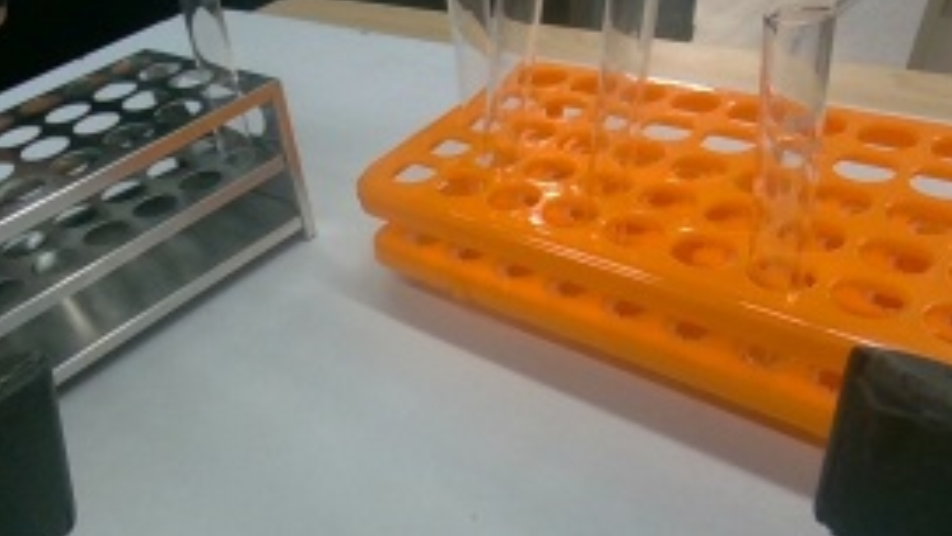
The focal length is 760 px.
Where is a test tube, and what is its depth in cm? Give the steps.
Pixel: (799, 22)
Edge pixels: (760, 147), (815, 151)
Apparent size = √((815 − 760)² + (151 − 147)²) = 55 px
Physical size ≈ 1.3 cm
Depth = focal length × physical size ÷ apparent size = 760 × 1.3 ÷ 55 = 18.0 cm
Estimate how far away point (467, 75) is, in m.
0.29
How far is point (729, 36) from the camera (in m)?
2.12
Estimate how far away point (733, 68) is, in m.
0.47
